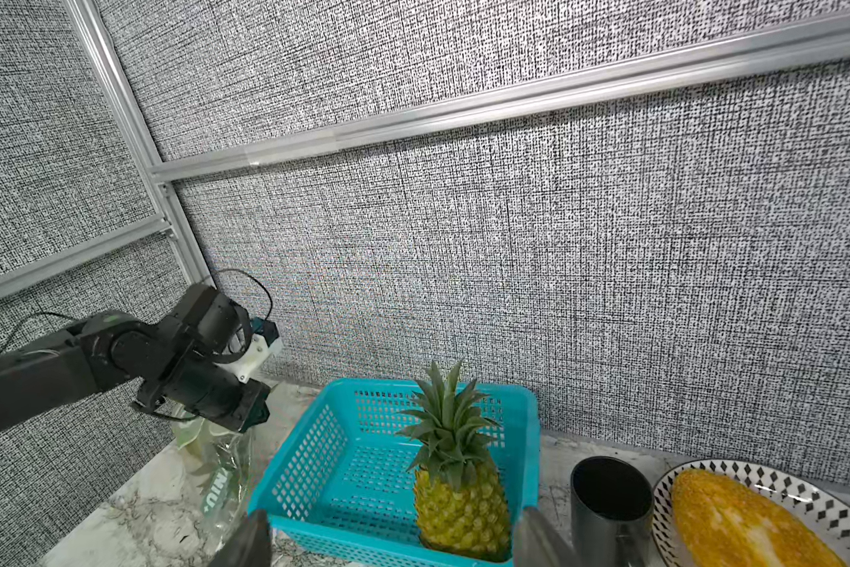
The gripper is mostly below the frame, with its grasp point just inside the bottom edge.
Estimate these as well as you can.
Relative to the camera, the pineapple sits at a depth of 42 cm.
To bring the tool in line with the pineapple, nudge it right.
